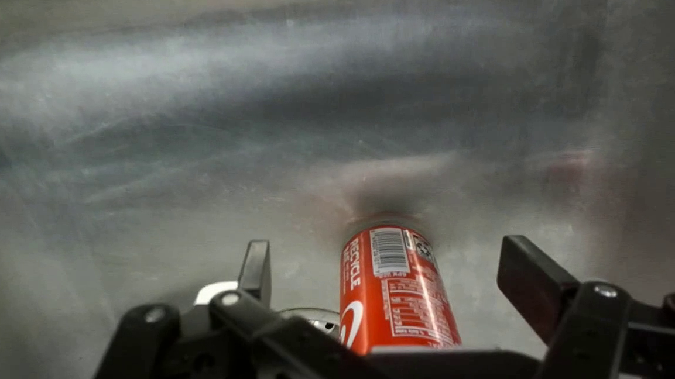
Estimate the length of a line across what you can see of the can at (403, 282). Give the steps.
Real size ≈ 5.2 cm
Edge pixels: (340, 288), (440, 279)
Size in pixels = sqrt((440 - 340)^2 + (288 - 279)^2) = 100 px
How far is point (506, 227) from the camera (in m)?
0.250
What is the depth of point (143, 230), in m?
0.261
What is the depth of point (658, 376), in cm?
10.6
